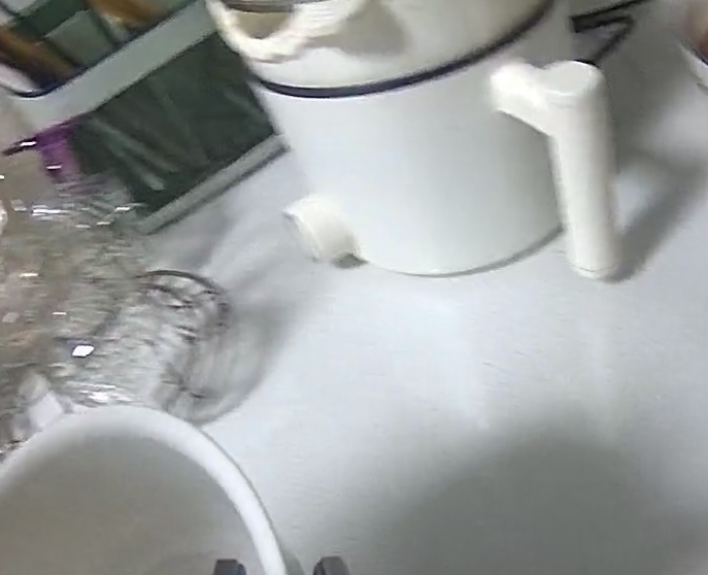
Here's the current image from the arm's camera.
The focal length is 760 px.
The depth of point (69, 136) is 0.467 meters.
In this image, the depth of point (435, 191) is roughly 0.372 meters.
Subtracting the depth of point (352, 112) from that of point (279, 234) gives 0.155 meters.
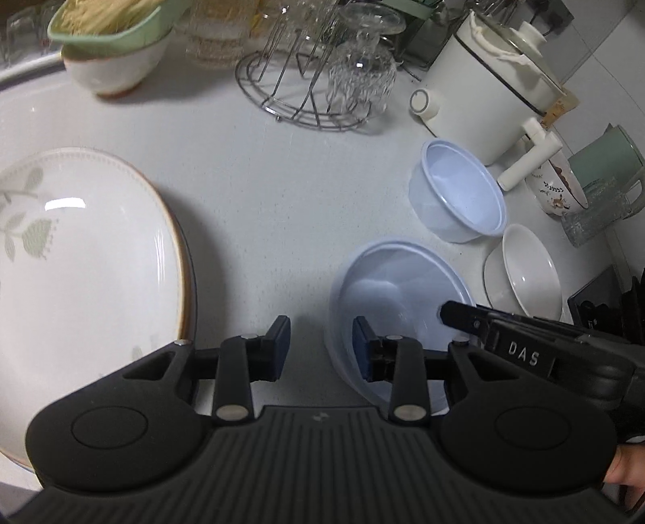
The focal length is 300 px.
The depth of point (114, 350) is 0.141 meters.
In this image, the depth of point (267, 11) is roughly 0.252 meters.
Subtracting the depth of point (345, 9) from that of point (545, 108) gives 0.071 meters.
